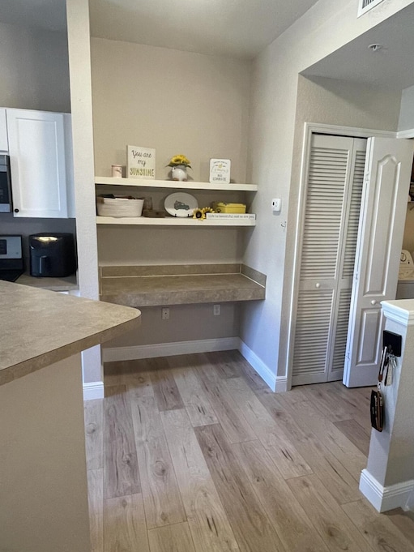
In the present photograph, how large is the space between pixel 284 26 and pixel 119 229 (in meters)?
1.97

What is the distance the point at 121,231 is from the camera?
3.23 meters

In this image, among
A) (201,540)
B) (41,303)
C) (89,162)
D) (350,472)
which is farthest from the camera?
(89,162)

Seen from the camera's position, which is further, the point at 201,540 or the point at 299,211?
the point at 299,211

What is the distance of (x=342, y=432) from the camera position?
96.3 inches

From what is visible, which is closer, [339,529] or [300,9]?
[339,529]

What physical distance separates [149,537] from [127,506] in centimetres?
22

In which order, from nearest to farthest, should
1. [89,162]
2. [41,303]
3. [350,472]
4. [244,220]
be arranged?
[41,303] < [350,472] < [89,162] < [244,220]

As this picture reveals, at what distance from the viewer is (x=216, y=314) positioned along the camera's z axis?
144 inches

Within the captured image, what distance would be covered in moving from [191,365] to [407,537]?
2.08 meters

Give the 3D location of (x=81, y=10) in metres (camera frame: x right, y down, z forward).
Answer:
(-0.75, -1.60, 2.30)

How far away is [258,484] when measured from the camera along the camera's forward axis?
2.00 metres

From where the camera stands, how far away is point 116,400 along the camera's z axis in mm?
2795

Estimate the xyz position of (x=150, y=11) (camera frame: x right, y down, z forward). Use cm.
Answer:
(-37, -172, 245)

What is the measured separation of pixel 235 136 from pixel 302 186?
1.02m

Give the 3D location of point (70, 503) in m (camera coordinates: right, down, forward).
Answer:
(-0.46, 0.76, 1.26)

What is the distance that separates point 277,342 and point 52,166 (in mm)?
2126

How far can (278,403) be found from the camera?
110 inches

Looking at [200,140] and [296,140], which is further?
[200,140]

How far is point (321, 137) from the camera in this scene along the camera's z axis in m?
2.66

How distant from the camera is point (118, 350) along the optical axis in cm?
345

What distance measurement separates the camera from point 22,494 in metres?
1.09

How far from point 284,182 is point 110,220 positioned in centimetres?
131
